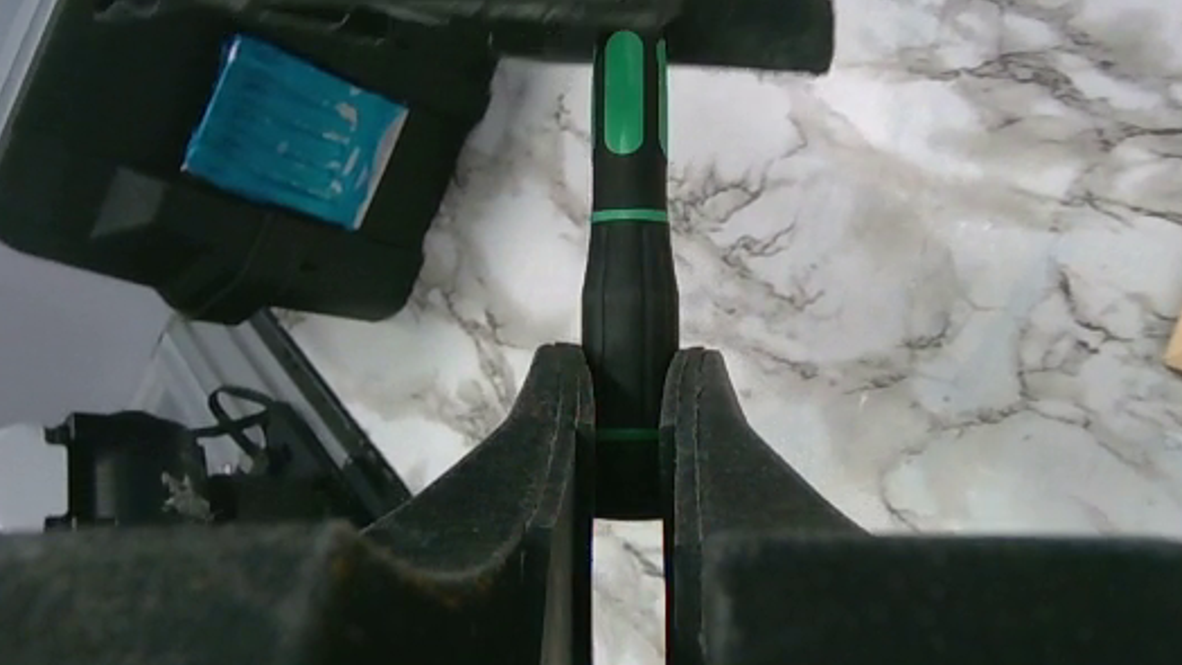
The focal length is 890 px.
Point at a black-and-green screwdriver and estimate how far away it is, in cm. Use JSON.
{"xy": [632, 294], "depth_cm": 13.9}
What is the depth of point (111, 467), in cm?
39.7
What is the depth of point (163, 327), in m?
0.69
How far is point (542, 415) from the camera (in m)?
0.10
